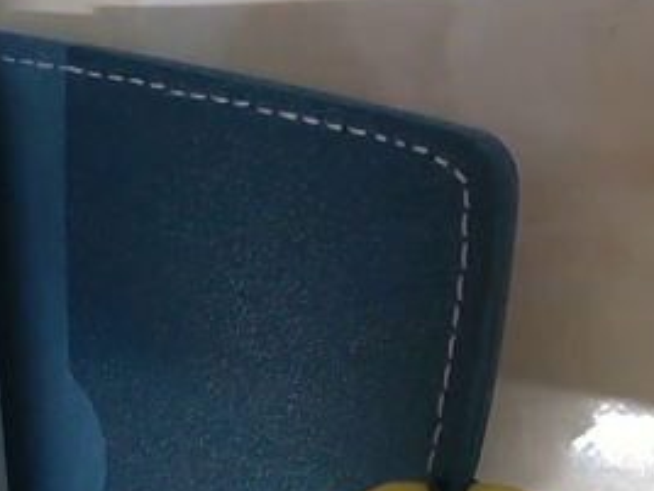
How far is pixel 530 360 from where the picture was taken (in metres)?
0.11

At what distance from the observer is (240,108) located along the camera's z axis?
10.6 cm

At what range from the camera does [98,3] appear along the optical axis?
0.12 meters

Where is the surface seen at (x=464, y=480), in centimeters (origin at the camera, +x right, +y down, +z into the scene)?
(1.5, 2.6, 10.7)

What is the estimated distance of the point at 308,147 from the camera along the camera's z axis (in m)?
0.10

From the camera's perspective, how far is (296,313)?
0.359 ft

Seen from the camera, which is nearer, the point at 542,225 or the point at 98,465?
the point at 542,225

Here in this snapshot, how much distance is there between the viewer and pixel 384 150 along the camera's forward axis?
101mm

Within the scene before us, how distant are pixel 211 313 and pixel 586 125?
0.05 meters

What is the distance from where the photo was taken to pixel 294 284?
10.9 centimetres

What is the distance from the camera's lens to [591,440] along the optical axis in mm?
110

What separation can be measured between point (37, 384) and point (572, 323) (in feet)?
0.22

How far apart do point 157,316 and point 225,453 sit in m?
0.02

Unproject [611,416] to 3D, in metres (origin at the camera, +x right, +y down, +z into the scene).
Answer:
(0.032, 0.019, 0.108)

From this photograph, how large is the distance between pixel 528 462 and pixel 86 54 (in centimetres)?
7.0

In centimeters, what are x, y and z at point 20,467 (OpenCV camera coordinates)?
(-4.0, 2.9, 13.4)

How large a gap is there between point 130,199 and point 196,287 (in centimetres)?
1.3

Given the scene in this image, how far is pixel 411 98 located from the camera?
0.10m

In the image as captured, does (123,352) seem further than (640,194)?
Yes

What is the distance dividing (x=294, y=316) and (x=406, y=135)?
0.02 m

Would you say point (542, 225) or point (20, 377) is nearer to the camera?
point (542, 225)
